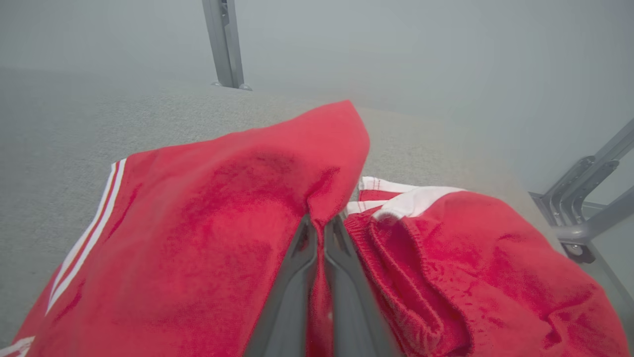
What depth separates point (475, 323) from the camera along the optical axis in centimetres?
12.7

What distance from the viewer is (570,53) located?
479 mm

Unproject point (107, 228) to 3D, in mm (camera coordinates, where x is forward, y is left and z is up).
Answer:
(178, 156, -24)

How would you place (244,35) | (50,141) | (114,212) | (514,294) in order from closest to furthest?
(514,294) < (114,212) < (50,141) < (244,35)

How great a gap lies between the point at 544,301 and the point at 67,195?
36.4cm

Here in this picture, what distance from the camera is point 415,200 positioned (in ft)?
0.63

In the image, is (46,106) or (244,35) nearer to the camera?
(46,106)

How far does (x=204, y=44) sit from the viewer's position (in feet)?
1.96

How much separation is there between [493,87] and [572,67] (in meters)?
0.15

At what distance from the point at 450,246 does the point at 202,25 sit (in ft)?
2.28

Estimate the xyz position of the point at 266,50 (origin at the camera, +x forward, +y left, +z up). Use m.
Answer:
(0.593, 0.122, 0.358)

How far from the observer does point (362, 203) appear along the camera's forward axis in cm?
21.3

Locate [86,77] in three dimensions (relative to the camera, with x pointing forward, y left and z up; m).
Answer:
(0.367, 0.360, 0.186)

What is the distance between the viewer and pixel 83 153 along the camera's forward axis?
0.23 metres

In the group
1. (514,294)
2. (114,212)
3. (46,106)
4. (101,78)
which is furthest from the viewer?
(101,78)

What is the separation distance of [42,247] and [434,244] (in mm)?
285

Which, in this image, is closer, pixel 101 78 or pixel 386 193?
pixel 386 193

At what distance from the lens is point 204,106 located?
32.0 cm

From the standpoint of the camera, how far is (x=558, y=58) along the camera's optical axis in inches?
19.27

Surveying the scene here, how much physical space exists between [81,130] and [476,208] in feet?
1.31

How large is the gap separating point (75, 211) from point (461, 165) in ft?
1.29

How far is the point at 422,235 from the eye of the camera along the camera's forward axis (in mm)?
173

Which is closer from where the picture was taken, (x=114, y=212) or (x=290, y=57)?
(x=114, y=212)
